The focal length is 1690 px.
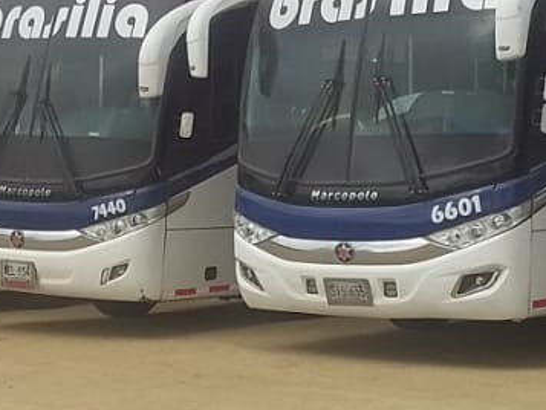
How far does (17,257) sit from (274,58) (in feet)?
8.56

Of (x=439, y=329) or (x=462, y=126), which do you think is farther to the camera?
(x=439, y=329)

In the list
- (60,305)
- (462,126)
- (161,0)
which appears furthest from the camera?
(60,305)

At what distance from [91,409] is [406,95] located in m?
2.92

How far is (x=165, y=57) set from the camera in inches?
471

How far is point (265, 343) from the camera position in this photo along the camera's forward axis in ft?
40.7

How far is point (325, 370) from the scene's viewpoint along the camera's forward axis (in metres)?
10.9

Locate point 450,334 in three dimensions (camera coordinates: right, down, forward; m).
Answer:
(1.32, 0.96, 12.69)

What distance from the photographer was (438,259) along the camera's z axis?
10.4 m

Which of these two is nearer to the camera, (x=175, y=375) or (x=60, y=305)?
(x=175, y=375)

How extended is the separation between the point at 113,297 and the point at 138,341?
1.74 ft

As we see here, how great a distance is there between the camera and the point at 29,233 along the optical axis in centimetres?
1246

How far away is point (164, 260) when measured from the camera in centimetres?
1220

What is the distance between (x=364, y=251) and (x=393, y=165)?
0.57 m

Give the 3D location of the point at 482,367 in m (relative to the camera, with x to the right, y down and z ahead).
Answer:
(1.34, 1.05, 10.98)

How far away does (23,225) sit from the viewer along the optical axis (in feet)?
41.0

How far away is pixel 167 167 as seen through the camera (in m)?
12.2

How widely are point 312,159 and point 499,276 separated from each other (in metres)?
1.46

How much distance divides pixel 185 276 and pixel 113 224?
684 millimetres

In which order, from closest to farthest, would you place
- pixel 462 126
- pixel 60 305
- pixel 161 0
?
pixel 462 126 → pixel 161 0 → pixel 60 305

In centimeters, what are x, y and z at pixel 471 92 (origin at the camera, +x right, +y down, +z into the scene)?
(122, -69, 1053)

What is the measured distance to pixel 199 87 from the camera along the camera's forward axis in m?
12.5
